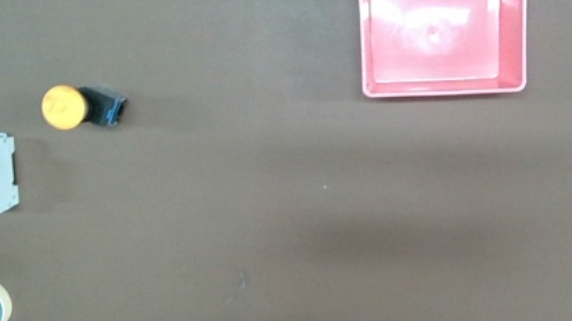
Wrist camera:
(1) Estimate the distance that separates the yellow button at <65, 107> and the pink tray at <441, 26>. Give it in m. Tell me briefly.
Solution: I get 0.356m.
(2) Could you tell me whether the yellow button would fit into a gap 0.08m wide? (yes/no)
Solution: yes
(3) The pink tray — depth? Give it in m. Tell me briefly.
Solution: Close to 0.528m.
